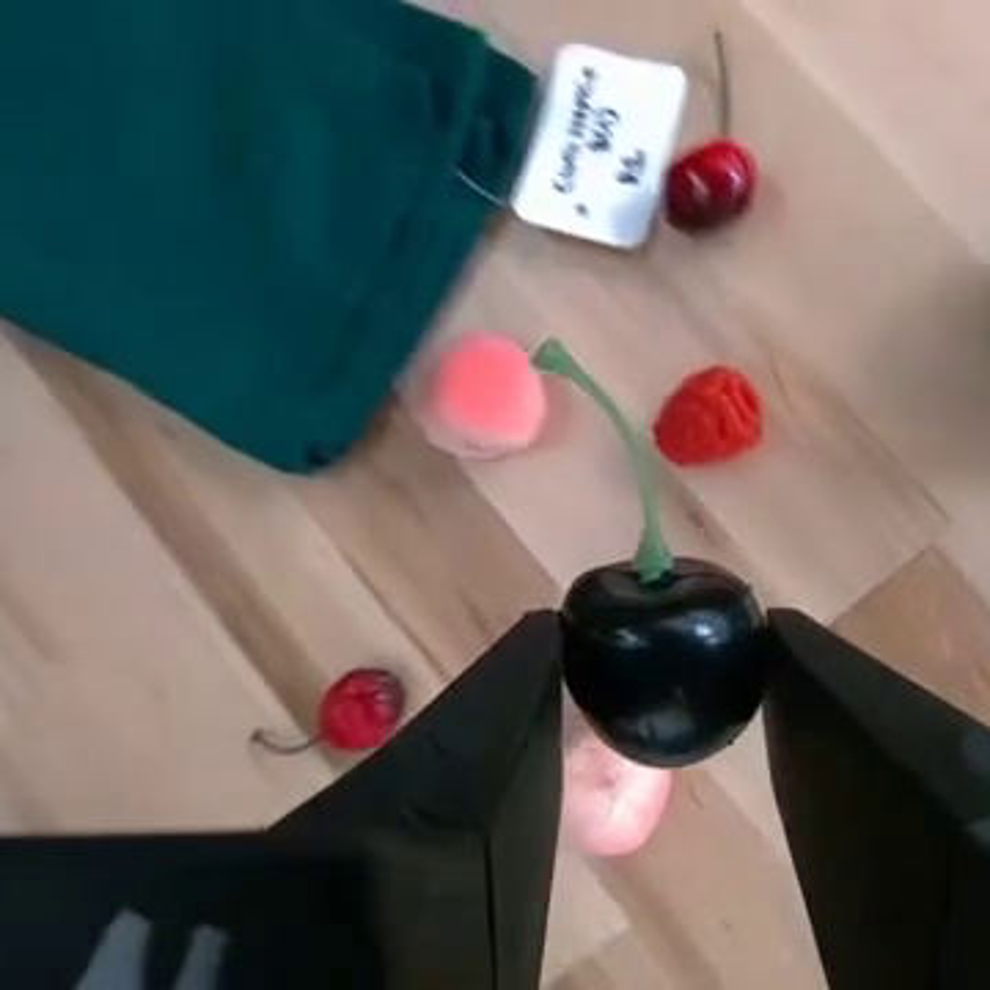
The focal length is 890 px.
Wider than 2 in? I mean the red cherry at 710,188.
No
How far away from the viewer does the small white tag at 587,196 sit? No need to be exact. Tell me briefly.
Its depth is about 9 in.
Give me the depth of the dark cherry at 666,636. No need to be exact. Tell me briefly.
4 in or so.
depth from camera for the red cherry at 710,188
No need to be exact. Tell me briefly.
About 8 in.
